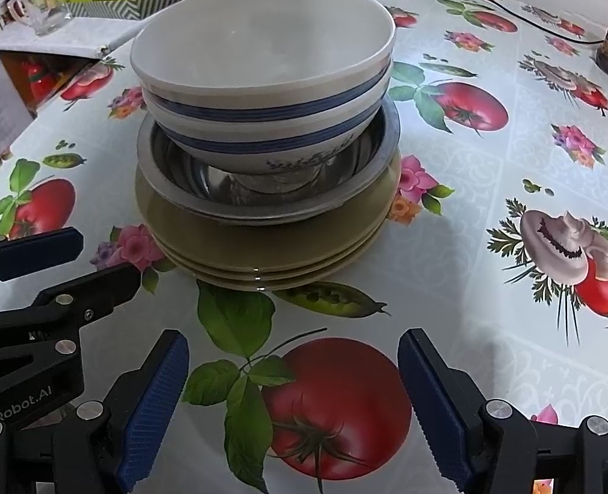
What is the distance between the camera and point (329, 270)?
6.8 in.
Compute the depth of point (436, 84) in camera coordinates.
11.2 in.
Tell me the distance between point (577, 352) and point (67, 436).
8.8 in.
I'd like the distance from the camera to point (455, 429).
2.8 in.
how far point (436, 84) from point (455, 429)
11.5 in.
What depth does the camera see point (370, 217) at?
6.8 in.
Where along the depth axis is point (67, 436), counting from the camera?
2.4 in.
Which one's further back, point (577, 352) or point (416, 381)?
Point (577, 352).
